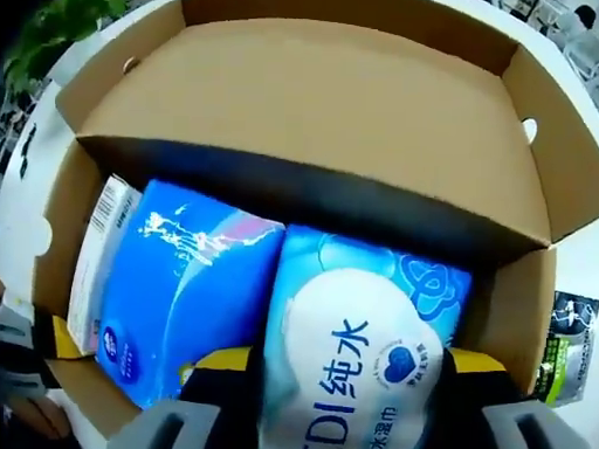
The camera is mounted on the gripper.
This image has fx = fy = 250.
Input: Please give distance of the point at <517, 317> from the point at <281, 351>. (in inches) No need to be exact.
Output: 4
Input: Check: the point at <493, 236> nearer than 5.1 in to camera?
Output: yep
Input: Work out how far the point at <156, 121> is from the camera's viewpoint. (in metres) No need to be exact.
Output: 0.10
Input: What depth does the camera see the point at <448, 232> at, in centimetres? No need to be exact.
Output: 9
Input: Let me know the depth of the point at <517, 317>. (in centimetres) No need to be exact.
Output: 7
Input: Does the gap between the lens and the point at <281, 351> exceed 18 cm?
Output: nope
